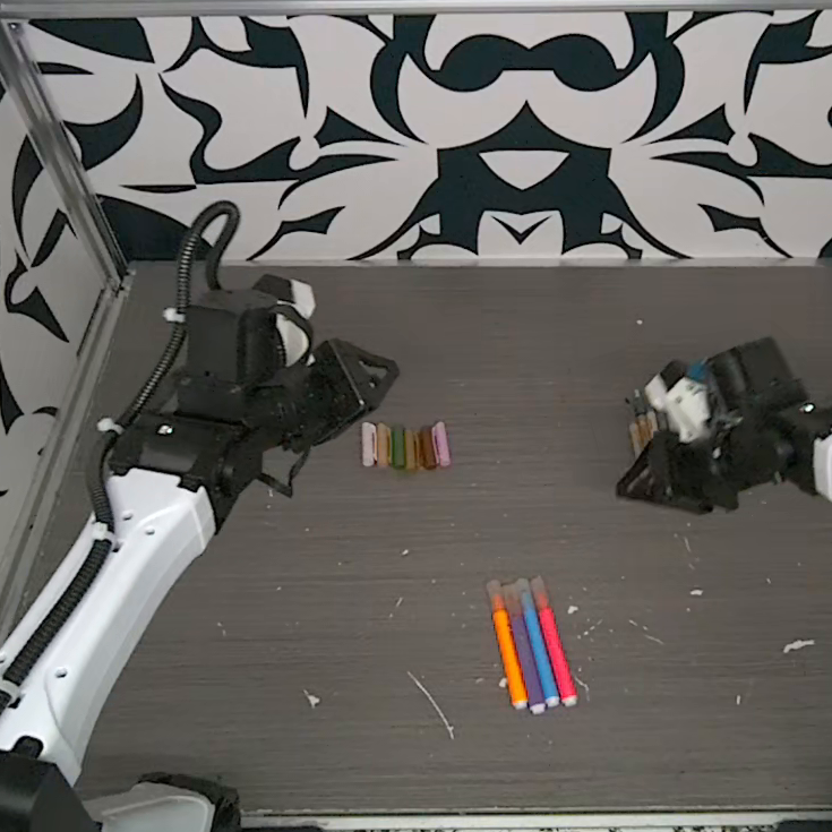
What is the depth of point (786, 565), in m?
0.940
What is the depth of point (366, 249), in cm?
125.7
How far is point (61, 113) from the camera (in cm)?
108.6
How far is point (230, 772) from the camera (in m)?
0.811
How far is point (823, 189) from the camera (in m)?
1.190
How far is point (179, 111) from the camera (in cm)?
108.1
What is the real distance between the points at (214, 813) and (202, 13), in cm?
82.2
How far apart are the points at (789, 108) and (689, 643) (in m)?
0.671
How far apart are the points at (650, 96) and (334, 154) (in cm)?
41.7
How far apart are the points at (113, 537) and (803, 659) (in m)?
0.695
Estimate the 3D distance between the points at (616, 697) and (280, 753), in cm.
33.2
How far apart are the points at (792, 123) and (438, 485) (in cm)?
64.6
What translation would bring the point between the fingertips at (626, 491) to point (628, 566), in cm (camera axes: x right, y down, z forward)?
1.1, 9.1, 5.3
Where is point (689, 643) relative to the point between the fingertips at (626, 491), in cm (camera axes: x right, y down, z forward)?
6.6, 15.8, 0.2
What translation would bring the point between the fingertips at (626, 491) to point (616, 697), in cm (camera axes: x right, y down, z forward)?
-1.6, 19.9, -3.6
